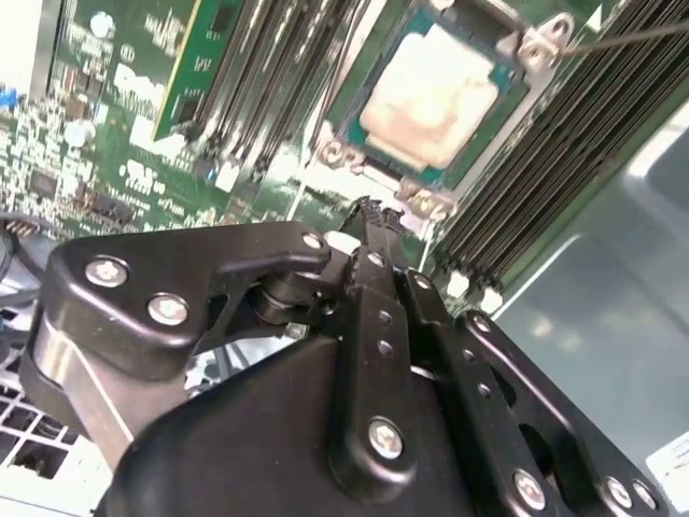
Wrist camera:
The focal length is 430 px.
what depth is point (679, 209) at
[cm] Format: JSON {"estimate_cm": 15.7}
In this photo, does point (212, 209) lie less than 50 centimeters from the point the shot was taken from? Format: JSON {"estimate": true}
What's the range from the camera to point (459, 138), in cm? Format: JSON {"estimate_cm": 17.2}
